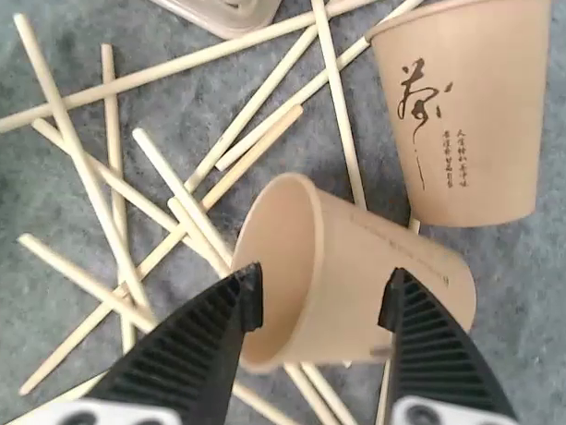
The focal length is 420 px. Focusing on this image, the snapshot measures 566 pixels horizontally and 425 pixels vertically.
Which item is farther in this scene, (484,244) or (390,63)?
(484,244)

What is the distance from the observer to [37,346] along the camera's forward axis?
0.210 metres

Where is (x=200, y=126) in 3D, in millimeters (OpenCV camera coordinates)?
(-41, -43, 209)

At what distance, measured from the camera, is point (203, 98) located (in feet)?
0.682

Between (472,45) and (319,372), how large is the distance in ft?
0.524

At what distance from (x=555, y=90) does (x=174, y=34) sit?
0.663 feet

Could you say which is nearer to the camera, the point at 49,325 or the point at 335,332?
the point at 335,332

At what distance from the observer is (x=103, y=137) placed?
206 millimetres

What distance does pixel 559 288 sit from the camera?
22.9cm

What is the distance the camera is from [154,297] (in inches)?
8.33

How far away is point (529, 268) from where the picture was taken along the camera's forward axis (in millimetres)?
227

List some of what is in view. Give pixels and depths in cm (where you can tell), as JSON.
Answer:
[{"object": "tipped cup", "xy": [350, 285]}, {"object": "scattered chopsticks", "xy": [182, 195], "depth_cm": 19.6}]

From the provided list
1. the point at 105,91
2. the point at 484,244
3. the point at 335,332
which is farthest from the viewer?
the point at 484,244

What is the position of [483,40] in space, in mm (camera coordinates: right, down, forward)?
(71, -61, 146)

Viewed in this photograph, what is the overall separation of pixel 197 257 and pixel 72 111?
0.092m

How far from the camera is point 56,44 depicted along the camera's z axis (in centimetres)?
20.1

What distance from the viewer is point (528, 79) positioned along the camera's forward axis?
0.506 ft

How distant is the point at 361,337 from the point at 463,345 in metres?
0.051
